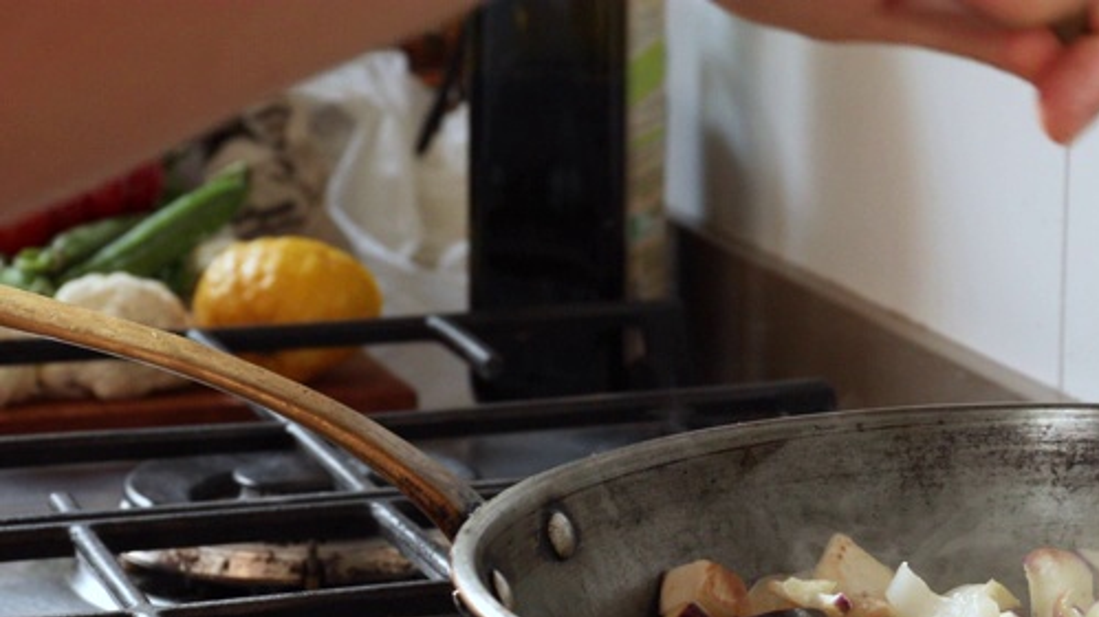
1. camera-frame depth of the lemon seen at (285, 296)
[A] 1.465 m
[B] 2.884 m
A
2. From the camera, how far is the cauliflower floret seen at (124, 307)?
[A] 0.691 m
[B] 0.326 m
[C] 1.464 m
C
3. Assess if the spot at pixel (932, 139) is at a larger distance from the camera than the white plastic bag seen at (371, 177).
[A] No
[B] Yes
A
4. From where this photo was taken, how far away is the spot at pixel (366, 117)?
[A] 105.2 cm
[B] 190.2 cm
B
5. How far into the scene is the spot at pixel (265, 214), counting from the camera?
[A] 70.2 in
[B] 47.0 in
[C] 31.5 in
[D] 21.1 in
A
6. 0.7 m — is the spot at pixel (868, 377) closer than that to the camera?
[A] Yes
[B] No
B
